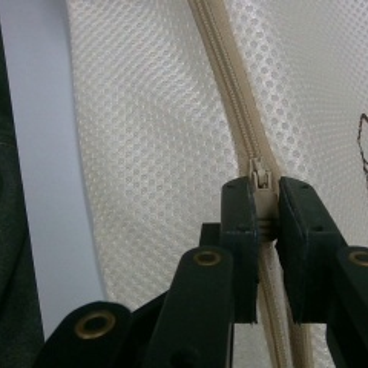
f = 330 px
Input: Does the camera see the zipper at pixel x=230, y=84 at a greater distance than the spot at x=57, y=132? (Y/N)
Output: N
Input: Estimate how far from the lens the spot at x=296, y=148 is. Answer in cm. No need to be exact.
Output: approximately 12cm
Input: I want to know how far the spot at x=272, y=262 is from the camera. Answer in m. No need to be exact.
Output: approximately 0.09m
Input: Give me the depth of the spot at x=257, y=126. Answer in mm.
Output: approximately 95mm
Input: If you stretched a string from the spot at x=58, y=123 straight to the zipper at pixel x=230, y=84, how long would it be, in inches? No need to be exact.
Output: approximately 4in
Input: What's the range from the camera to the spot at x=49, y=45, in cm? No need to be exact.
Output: approximately 18cm
